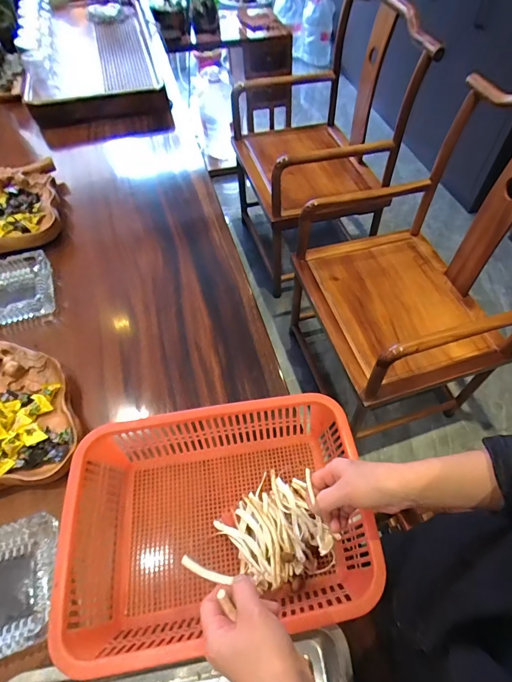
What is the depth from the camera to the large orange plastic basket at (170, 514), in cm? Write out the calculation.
Edges: (49, 613), (383, 552)
Real size across the line of sight ≈ 46.3 cm
Size in the image = √((383 - 49)² + (613 - 552)²) = 340 px
Focal length ≈ 370 px
Distance = focal length · real size / size in the image = 370 · 46.3 / 340 = 50.4 cm
